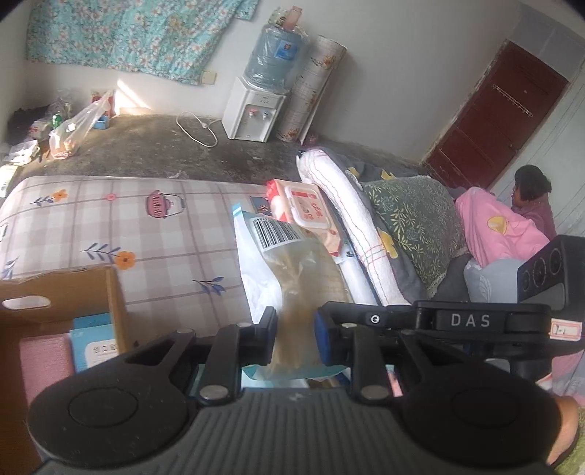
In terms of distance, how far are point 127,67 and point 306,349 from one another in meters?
1.815

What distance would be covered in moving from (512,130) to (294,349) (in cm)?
291.2

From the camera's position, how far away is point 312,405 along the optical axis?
5.7cm

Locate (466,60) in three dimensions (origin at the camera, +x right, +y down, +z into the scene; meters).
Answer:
(1.669, -1.837, 1.779)

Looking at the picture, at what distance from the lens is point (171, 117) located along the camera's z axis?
1.526 m

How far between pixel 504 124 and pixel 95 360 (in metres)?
3.109

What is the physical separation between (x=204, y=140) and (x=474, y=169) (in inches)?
98.63

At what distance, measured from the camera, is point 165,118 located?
149.4cm

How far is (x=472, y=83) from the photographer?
202.8 centimetres

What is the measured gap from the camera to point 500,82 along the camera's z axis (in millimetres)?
1762

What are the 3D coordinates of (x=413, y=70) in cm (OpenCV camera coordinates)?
(100.3, -152.1, 179.3)

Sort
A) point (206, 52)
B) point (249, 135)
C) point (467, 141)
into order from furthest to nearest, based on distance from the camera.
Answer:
1. point (467, 141)
2. point (249, 135)
3. point (206, 52)

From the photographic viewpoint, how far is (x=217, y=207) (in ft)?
1.706

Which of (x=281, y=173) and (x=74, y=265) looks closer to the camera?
(x=74, y=265)

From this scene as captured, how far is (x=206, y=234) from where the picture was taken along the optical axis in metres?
0.470

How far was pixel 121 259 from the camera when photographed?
371 mm

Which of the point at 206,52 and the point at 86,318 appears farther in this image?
the point at 206,52

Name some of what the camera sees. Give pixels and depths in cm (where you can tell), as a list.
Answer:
- checked bed sheet (146,227): 42.6 cm
- open cardboard box (109,288): 22.7 cm
- soft clear packet (292,277)
- rolled white towel (350,227): 53.7 cm
